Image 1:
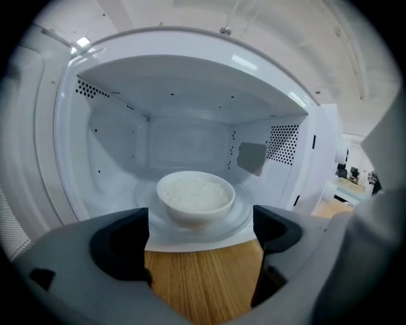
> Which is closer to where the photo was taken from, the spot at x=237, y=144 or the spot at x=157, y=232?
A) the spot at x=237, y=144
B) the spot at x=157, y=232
B)
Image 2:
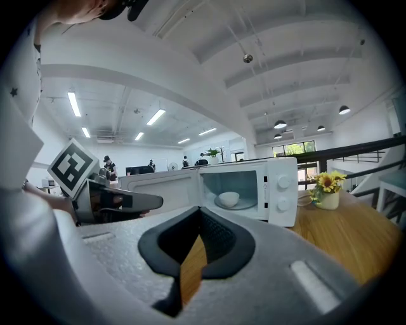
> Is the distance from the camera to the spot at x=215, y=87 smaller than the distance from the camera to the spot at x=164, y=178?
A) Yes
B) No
B)
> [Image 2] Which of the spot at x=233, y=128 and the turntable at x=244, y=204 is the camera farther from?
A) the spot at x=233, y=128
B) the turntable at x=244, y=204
A)
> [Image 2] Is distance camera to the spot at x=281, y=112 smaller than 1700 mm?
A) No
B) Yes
A)
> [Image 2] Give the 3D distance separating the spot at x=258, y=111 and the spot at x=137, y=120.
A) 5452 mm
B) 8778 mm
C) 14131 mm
A)
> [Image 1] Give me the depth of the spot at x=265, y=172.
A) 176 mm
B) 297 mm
A)
